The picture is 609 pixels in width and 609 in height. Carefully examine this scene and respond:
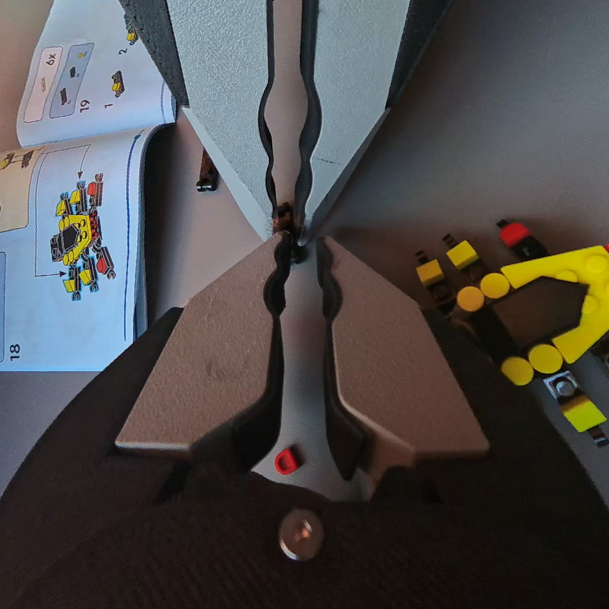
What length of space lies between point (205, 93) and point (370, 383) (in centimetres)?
9.0

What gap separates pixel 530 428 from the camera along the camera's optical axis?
0.069 meters

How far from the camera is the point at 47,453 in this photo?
0.215ft

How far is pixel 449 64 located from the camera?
157 mm

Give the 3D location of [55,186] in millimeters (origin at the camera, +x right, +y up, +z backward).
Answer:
(-121, 58, -177)

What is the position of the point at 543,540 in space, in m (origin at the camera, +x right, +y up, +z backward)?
(0.034, -0.033, -0.056)

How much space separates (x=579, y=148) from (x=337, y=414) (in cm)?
14.3

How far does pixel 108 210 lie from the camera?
6.62 inches

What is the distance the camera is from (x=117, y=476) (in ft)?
0.206

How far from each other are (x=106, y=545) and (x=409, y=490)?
0.141 feet

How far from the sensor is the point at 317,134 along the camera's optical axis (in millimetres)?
115

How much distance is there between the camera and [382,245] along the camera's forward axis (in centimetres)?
15.2

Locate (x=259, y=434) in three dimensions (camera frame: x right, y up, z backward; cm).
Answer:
(-0.9, -2.4, -7.4)

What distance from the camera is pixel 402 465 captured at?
66mm

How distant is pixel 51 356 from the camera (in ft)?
0.584

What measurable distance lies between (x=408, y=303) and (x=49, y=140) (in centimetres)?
22.9
